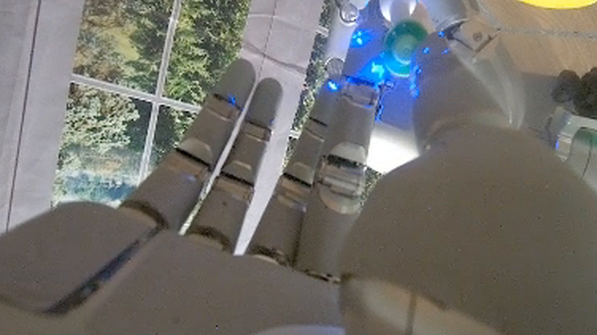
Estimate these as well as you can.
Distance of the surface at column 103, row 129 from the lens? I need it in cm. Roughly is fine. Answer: Around 53 centimetres
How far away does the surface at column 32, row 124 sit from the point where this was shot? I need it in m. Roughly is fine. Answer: Around 0.48 metres
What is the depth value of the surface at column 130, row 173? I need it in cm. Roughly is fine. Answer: Around 57 centimetres
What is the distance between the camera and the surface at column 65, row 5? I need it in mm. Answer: Around 464 millimetres
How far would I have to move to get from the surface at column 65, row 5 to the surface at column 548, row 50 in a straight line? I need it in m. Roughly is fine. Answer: Around 0.72 metres
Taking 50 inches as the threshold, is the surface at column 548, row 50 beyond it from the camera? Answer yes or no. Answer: No
